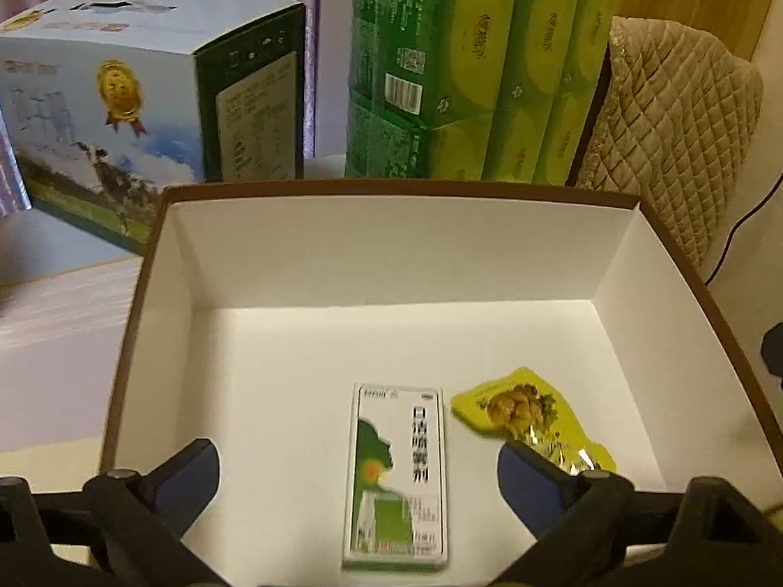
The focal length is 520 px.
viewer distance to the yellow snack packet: 33.1 centimeters.
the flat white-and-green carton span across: 5.5 centimeters.
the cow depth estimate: 36.5 centimeters.
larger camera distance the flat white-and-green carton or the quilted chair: The quilted chair.
